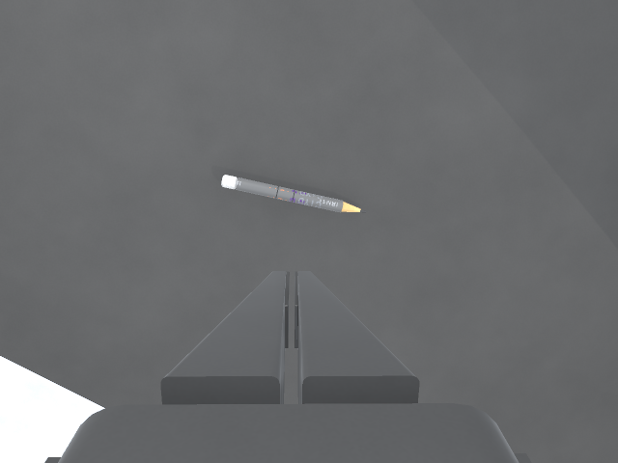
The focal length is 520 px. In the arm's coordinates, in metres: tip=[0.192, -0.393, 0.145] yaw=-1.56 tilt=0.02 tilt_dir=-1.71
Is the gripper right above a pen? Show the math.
Pen: pixel (288, 194)
Going straight down, the gripper lands at: (287, 199)
Gap right in the image ≈ 0.001 m
Gap up in the image ≈ 0.003 m
Image right, in the arm's axes = (cos(yaw), sin(yaw)) = (cos(-1.56), sin(-1.56)) = (0.011, -1.000)
Image up, in the arm's axes = (-sin(yaw), cos(yaw)) = (1.000, 0.011)
Move = gap right * image right + gap up * image up = 0.001 * (0.011, -1.000) + 0.003 * (1.000, 0.011) = (0.003, -0.001) m
Target = tip + move = (0.192, -0.393) + (0.003, -0.001) = (0.195, -0.394) m
Distance to move = sqrt(0.003^2 + (-0.001)^2) = 0.003 m
Lined up (within 0.02 m)? 0.003 < 0.02, so yes
